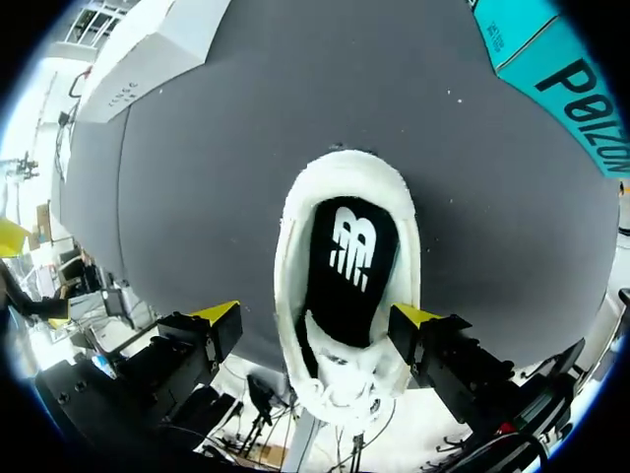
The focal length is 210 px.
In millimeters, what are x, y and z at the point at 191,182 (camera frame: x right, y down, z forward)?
(-150, -59, 214)

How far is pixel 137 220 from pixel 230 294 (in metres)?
0.219

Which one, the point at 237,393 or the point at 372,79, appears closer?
the point at 372,79

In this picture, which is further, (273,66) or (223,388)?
(223,388)

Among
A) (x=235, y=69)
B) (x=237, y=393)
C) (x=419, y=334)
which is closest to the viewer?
(x=419, y=334)

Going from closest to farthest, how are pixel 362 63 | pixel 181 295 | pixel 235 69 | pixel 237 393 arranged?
pixel 362 63, pixel 235 69, pixel 181 295, pixel 237 393

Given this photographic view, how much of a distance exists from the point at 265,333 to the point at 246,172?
187 millimetres

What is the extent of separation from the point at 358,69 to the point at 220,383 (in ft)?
7.331

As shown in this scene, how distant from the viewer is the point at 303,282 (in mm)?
142

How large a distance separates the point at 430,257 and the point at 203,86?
1.078ft

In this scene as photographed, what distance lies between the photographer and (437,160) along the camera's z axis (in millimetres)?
158

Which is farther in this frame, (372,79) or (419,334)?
(372,79)

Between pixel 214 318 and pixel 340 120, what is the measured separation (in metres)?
0.179

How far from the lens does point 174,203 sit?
0.738 feet

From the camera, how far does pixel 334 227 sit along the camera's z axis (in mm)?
138

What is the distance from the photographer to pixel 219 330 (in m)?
0.078

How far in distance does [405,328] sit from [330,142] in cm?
15.8

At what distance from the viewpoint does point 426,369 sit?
6.2cm

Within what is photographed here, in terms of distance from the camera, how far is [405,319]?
90 mm

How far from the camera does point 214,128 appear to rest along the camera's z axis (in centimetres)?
19.5

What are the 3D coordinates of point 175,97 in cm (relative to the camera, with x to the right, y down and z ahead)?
(-20.1, -19.3, 19.9)

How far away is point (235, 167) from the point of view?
7.80 inches

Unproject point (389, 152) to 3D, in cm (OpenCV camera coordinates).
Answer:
(6.4, -7.0, 16.6)
